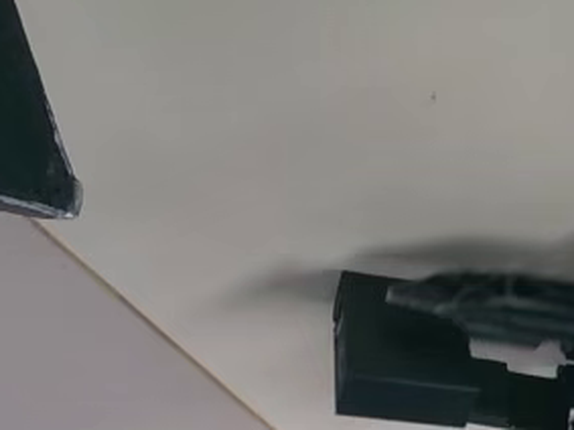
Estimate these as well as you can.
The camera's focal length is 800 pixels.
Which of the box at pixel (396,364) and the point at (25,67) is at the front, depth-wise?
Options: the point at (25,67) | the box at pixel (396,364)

the point at (25,67)

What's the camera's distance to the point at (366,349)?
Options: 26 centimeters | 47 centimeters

26 centimeters

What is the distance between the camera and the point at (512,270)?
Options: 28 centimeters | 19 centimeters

28 centimeters

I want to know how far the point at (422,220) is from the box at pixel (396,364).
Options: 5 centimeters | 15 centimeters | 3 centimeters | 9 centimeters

5 centimeters

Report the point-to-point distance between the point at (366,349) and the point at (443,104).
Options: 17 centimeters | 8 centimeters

8 centimeters

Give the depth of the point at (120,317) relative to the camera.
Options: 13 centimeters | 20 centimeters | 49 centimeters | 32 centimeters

32 centimeters

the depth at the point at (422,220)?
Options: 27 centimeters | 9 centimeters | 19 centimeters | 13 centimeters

27 centimeters

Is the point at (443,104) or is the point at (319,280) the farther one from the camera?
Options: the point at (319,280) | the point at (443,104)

the point at (319,280)

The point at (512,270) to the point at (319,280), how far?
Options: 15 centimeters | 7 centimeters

7 centimeters

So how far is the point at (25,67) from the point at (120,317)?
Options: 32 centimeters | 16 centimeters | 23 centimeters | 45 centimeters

23 centimeters

